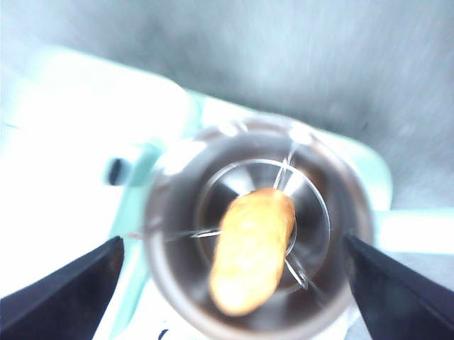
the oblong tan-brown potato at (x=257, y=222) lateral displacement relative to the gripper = 0.015 m right
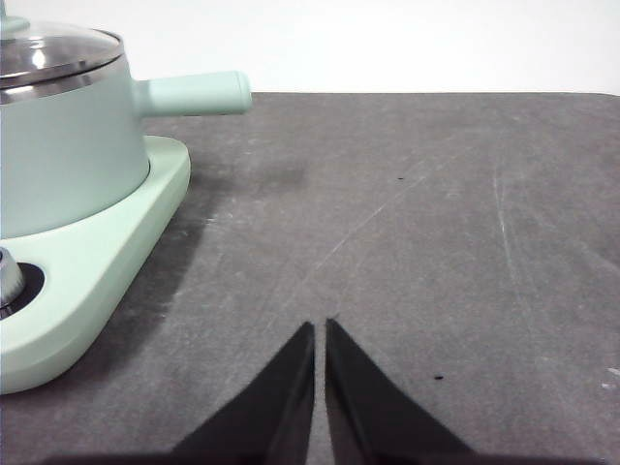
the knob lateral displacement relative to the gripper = 0.154 m left
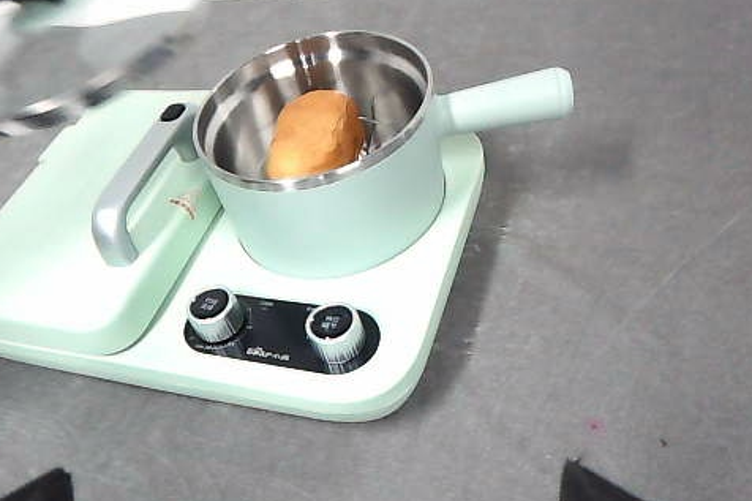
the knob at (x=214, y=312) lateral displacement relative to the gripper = 0.065 m left
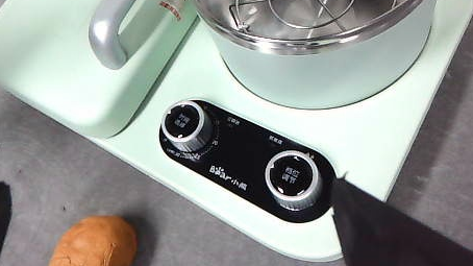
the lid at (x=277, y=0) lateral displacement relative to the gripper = 0.070 m right
